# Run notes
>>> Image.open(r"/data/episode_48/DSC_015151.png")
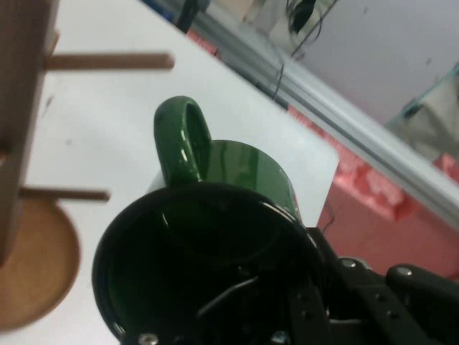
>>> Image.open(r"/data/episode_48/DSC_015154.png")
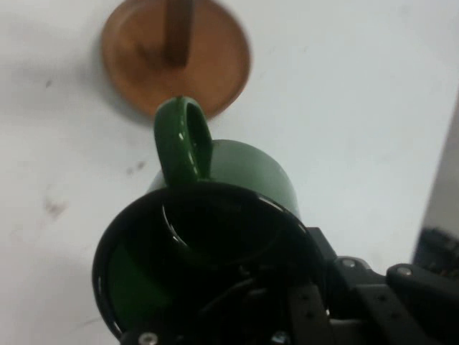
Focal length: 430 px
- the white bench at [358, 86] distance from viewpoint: 19 inches
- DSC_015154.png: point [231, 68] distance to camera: 18 inches
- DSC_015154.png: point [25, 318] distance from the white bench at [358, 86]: 16 inches
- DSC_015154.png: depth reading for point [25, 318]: 14 inches
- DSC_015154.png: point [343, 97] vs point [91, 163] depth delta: 3 inches
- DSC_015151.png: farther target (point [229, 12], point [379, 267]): point [379, 267]
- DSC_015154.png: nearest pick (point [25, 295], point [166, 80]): point [25, 295]
